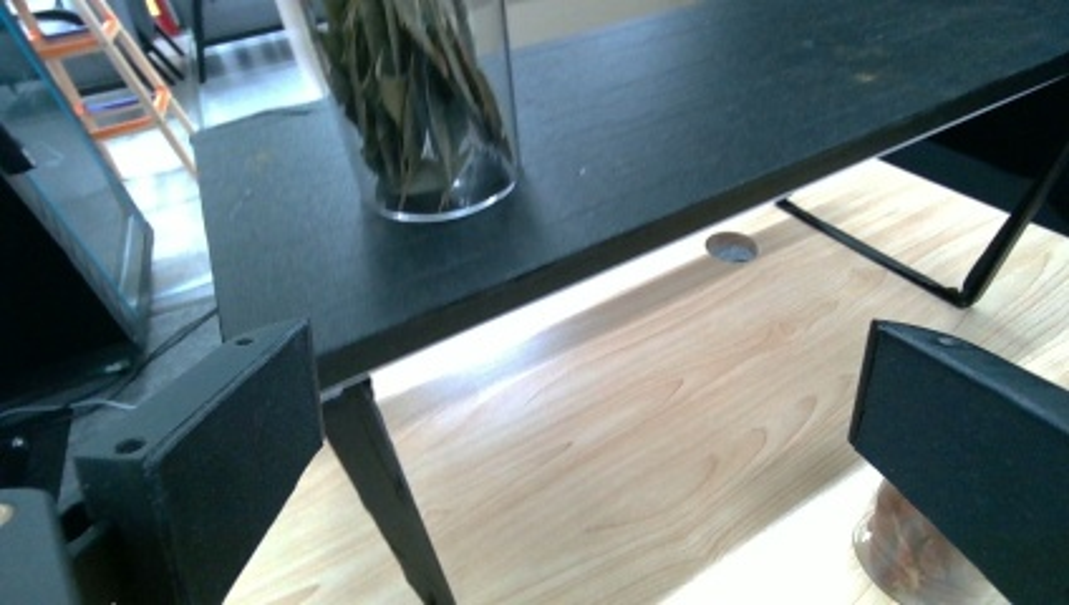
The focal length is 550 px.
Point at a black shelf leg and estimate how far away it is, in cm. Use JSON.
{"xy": [361, 444], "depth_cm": 17.5}
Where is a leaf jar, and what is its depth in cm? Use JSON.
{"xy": [414, 66], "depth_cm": 17.5}
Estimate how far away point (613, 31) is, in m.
0.367
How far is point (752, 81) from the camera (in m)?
0.279
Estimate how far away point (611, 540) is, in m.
0.299
